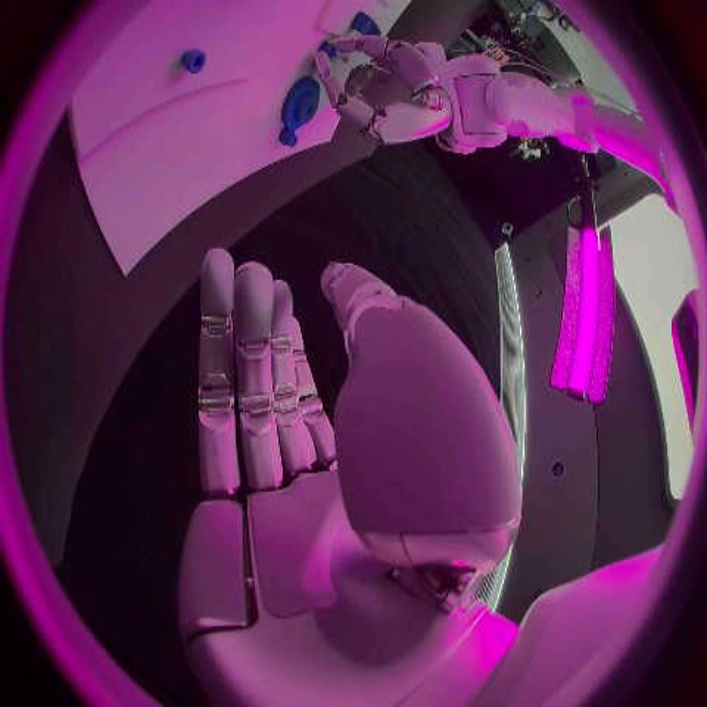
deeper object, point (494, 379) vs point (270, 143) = Point (494, 379).
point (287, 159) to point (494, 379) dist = 209 cm.
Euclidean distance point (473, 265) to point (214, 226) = 224 cm.
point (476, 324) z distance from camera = 156 cm.
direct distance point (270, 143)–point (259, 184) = 5 cm.
